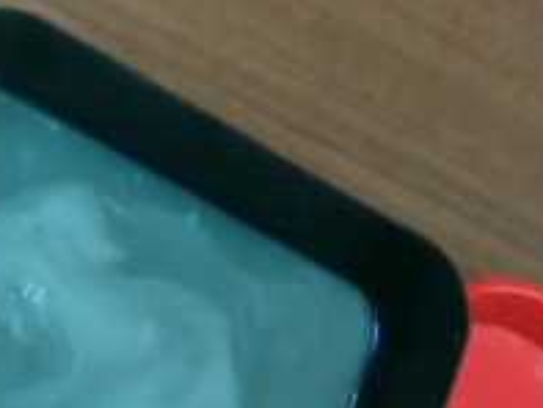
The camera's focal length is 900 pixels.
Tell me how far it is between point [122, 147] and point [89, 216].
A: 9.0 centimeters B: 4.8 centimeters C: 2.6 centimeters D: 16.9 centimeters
C
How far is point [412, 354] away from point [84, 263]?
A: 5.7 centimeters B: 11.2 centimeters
B
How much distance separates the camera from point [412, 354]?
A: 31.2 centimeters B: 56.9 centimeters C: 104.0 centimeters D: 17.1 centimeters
A
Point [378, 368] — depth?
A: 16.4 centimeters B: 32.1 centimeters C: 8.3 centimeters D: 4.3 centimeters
B
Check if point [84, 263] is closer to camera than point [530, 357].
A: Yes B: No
A
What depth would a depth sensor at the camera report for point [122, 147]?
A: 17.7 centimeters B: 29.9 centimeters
B
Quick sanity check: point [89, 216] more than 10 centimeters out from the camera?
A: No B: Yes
B
